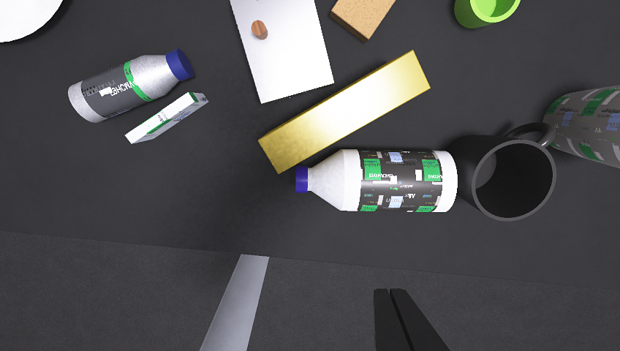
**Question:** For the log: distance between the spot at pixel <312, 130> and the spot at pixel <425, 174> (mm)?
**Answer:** 125

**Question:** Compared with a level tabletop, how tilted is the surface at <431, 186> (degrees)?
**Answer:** 5

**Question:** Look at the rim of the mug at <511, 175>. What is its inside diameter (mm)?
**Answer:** 74

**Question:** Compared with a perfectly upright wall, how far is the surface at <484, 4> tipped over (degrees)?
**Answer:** 90

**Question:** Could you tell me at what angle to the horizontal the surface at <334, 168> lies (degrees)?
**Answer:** 50

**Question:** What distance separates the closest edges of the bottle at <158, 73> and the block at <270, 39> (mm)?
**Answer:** 67

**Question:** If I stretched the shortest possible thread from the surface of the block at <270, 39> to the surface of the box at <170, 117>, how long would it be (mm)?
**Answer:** 65

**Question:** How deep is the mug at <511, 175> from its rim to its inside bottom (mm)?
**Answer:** 82

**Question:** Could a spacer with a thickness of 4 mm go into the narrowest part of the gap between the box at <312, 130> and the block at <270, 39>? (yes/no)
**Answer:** yes

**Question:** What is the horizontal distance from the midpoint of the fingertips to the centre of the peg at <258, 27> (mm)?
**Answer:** 142

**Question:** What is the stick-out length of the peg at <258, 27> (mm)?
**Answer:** 20

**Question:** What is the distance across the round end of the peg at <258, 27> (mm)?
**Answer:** 12

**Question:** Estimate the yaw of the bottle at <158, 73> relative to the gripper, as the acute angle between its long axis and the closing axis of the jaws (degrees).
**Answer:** 20

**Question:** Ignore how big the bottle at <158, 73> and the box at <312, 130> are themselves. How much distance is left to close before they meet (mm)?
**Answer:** 99

